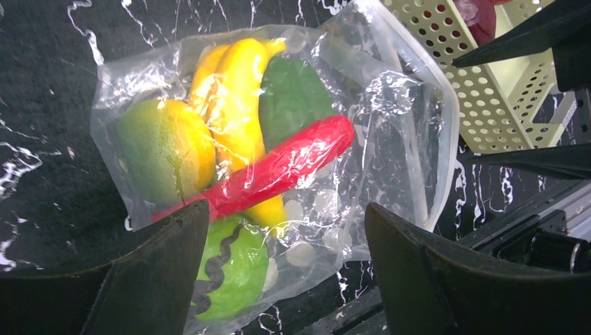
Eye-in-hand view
**Would you need to subtract from the basket @ (497, 99)'s x-coordinate to reach the centre's x?
A. yes
B. no**
A. yes

**Scanning sideways across the image, starting from which edge, right or left, would the basket @ (497, 99) turn up later?
A. left
B. right**
A. left

